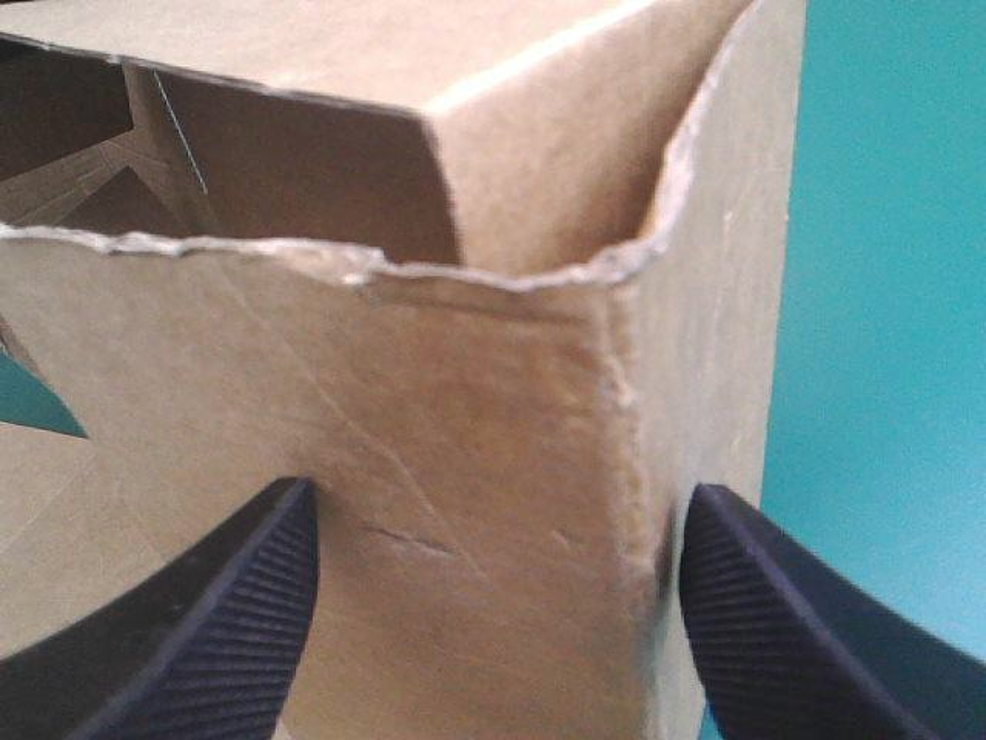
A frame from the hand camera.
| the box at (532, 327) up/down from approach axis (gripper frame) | up: 1.8 in |
